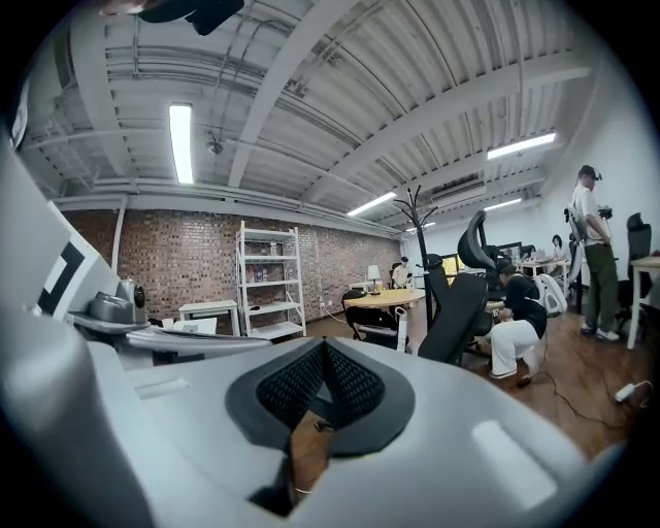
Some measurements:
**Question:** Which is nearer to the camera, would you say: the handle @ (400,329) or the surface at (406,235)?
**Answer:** It looks like the handle @ (400,329) is nearer.

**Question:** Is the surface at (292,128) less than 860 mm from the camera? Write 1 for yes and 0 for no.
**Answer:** 0

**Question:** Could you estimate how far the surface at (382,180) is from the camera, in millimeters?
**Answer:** That's 3136 mm.

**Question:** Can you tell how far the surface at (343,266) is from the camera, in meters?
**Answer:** 4.186 m or so.

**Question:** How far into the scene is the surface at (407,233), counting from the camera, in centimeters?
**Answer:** Depth: 504.0 cm.

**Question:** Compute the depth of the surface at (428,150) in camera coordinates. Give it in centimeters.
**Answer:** The surface at (428,150) sits about 210.4 cm away.

